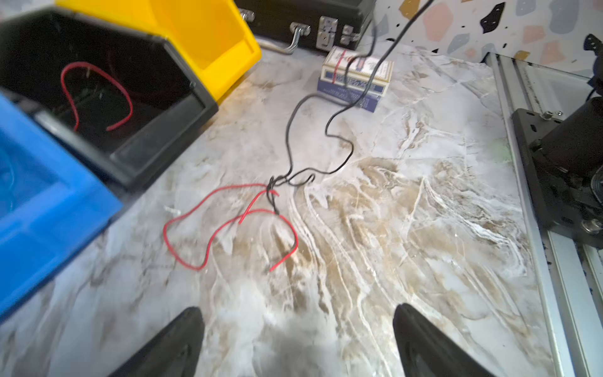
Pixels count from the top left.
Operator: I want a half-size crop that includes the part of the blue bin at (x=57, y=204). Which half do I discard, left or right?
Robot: right
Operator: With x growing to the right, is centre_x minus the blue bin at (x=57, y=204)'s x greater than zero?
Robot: yes
